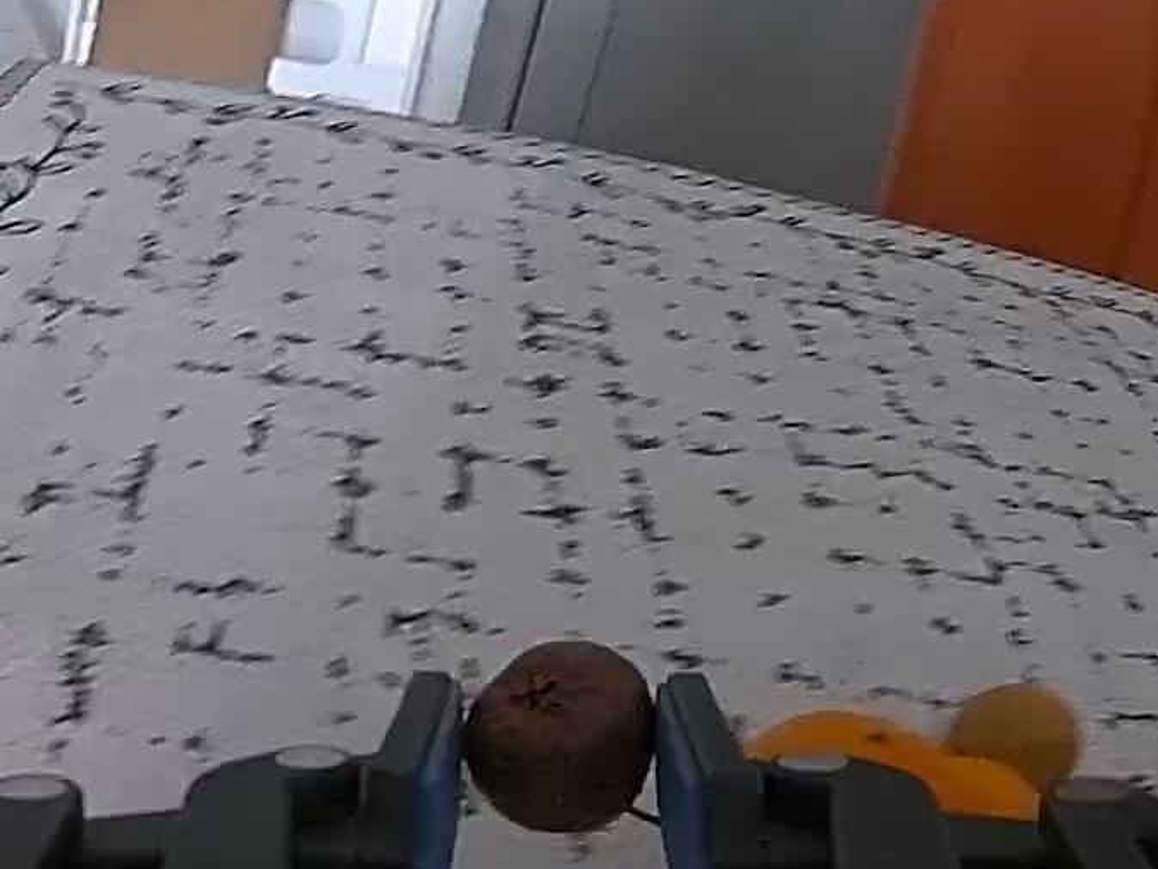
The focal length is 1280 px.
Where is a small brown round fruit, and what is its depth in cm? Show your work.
Position in the image: (558, 737)
Endpoints: (559, 640), (559, 833)
Apparent size = 833 − 640 = 193 px
Real size ≈ 2.1 cm
Depth = focal length × real size ÷ apparent size = 1280 × 2.1 ÷ 193 = 13.9 cm
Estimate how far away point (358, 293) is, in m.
0.347
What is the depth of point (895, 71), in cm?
170.9
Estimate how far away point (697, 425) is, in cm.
33.0
